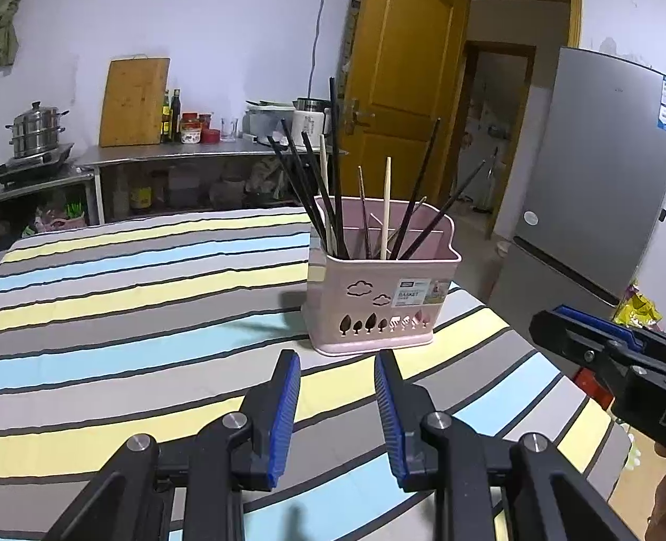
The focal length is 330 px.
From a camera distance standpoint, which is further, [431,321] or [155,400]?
[431,321]

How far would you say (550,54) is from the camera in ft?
6.170

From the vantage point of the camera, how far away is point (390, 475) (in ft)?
0.696

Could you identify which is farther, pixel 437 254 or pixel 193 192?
pixel 193 192

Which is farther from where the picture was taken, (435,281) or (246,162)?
(246,162)

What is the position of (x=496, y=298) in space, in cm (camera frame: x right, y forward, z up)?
(65.9, 118.6, -11.2)

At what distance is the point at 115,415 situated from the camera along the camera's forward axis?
212 millimetres

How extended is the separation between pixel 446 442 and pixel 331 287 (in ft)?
0.768

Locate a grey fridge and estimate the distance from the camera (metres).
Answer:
(602,180), 0.736 metres

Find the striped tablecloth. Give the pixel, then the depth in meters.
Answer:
(105, 323), 0.304 meters

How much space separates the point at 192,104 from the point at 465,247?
2.322m

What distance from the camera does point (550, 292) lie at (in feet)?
3.157

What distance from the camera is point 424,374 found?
0.318 meters

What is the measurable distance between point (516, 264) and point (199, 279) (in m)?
1.105

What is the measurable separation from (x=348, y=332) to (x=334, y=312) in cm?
3.1

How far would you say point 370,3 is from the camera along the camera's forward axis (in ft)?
3.909

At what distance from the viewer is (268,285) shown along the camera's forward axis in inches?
16.70

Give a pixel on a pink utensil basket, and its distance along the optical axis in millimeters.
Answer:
[379,297], 312 millimeters

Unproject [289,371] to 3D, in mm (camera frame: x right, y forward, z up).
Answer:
(-15, 105, -34)

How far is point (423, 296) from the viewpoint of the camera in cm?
32.9
